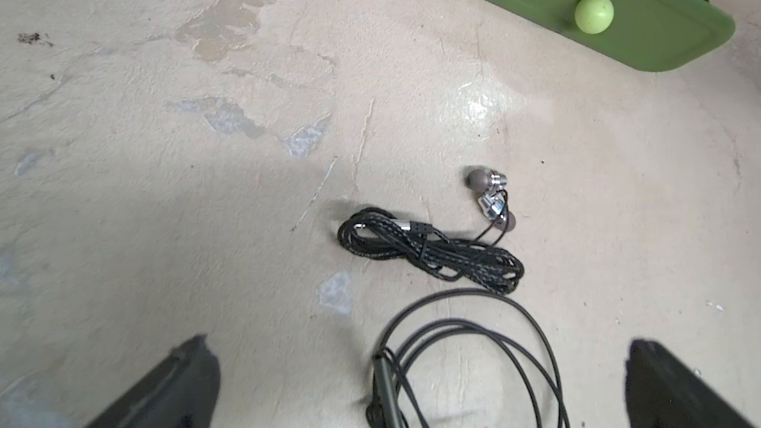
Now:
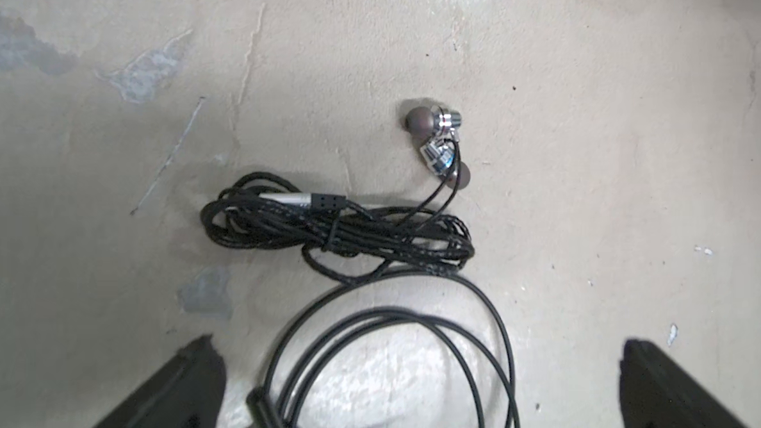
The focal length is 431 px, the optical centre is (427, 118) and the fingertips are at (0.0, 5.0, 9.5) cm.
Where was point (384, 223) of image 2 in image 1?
[457, 247]
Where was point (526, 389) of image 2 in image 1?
[573, 408]
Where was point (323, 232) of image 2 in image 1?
[417, 248]
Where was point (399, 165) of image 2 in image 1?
[463, 212]
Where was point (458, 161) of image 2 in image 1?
[506, 210]
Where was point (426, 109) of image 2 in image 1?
[482, 171]
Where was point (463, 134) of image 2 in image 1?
[508, 191]
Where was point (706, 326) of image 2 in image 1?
[728, 376]
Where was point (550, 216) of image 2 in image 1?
[579, 262]
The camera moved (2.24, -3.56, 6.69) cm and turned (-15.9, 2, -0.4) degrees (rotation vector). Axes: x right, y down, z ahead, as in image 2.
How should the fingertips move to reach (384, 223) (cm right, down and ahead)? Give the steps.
Same point in image 1: (457, 247)
Lens distortion: small
With the camera's turn undone = (457, 247) rotated by (15.9, -2, 0.4) degrees = (440, 124)
Shift in y = 124 - 223 = -99 px
Pixels from centre = 124 - 118 = 6 px
Depth = (focal length * move down - pixels from centre * move ahead) / shift = (431 * (-3.56) - 6 * 6.69) / (-99) = (-1534.36 - 40.14) / (-99) = -1574.5 / (-99) = 15.9 cm
Right of the camera ~ -1.6 cm
Down from the camera ~ 3.6 cm
Offset = (right, down, depth) - fingertips = (-1.6, 3.6, 15.9) - (0.0, 5.0, 9.5) = (-1.6, -1.4, 6.4) cm
Is that point where the fingertips would close? no
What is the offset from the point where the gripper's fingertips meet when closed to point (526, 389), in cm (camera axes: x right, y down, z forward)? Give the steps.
Same point in image 1: (573, 408)
Lens distortion: small
With the camera's turn undone = (573, 408) rotated by (15.9, -2, 0.4) degrees = (538, 257)
Shift in y = 257 - 389 = -132 px
Pixels from centre = 257 - 118 = 139 px
Depth = (focal length * move down - pixels from centre * move ahead) / shift = (431 * (-3.56) - 139 * 6.69) / (-132) = (-1534.36 - 929.91) / (-132) = -2464.27 / (-132) = 18.7 cm
Right of the camera ~ 4.3 cm
Down from the camera ~ 11.1 cm
Offset = (right, down, depth) - fingertips = (4.3, 11.1, 18.7) - (0.0, 5.0, 9.5) = (4.3, 6.1, 9.2) cm
Is that point where the fingertips would close? no
